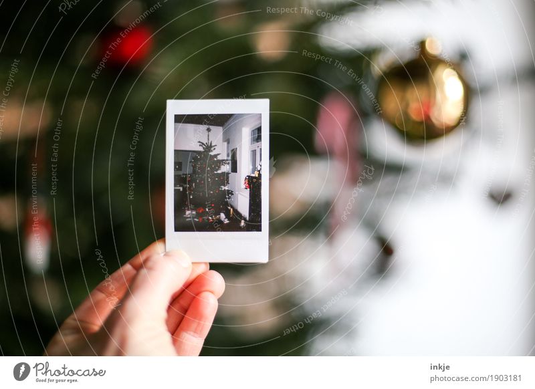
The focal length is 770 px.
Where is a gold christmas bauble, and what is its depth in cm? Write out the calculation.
Position in the image: (424, 95)
Edges: (414, 140), (435, 39)
Span in the image = √((435 − 414)² + (140 − 39)²) = 103 px
True span ≈ 5.9 cm
Distance from the camera = focal length × true span ÷ span in the image = 770 × 5.9 ÷ 103 = 44.1 cm
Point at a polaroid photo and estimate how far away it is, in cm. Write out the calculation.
Position in the image: (217, 179)
Edges: (216, 100), (220, 261)
Span in the image = √((220 − 216)² + (261 − 100)²) = 161 px
True span ≈ 9.3 cm
Distance from the camera = focal length × true span ÷ span in the image = 770 × 9.3 ÷ 161 = 44.5 cm
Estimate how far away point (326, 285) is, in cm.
45.3
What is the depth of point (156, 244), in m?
0.447
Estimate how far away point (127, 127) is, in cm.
44.1
